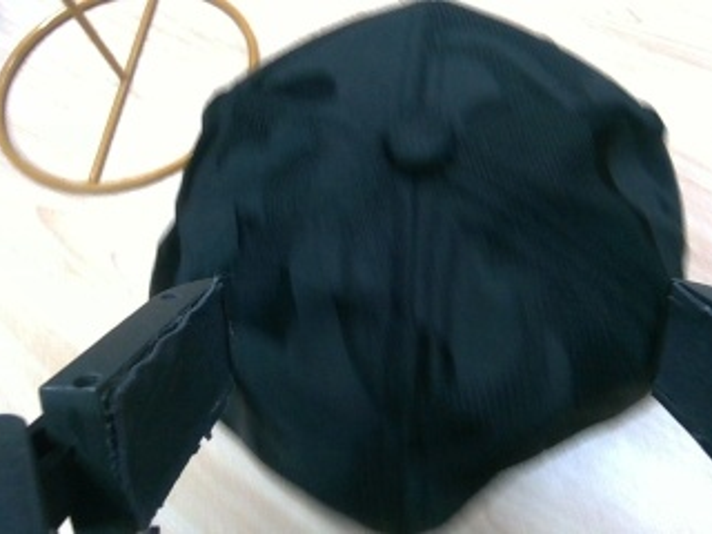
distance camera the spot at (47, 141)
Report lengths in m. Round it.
The depth is 0.30 m.
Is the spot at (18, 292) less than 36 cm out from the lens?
Yes
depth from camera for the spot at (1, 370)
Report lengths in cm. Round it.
The camera is 25 cm from the spot at (1, 370).
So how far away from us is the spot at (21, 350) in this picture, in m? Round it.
Close to 0.25 m.
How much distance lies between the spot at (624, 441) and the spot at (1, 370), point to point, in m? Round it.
Around 0.29 m, point to point.
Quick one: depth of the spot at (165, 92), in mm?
Its depth is about 305 mm.
